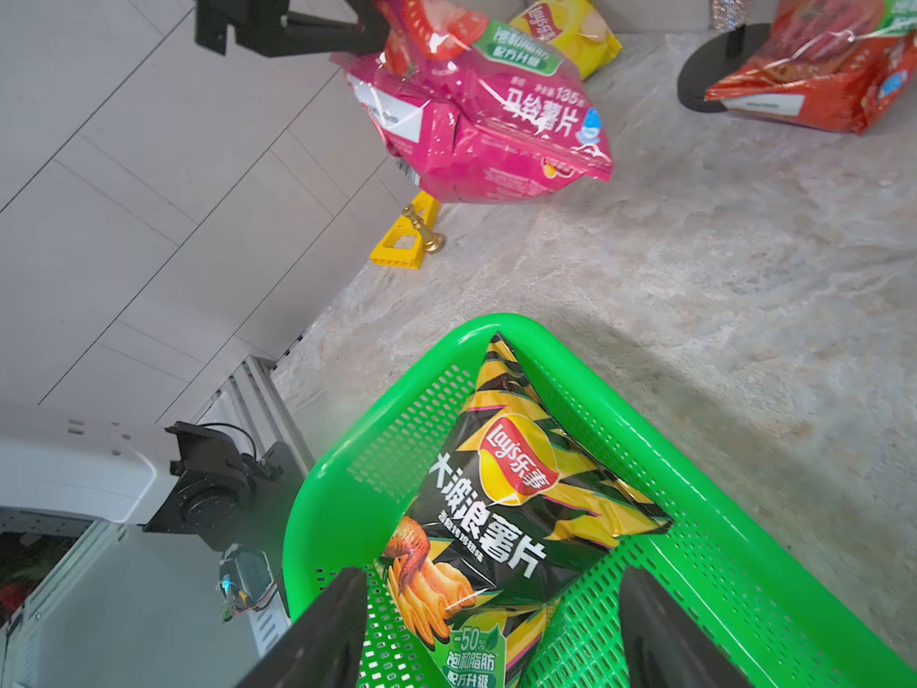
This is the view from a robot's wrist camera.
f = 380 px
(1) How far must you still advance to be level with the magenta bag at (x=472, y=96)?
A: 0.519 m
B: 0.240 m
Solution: B
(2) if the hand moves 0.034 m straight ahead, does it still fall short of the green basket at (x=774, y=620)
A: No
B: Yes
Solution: B
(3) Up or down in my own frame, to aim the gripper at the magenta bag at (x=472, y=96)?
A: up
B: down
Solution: A
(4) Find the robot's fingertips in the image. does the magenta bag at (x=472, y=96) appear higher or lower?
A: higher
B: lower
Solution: A
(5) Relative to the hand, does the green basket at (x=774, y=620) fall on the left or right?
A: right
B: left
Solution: A
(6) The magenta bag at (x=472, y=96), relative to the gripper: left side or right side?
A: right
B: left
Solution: B
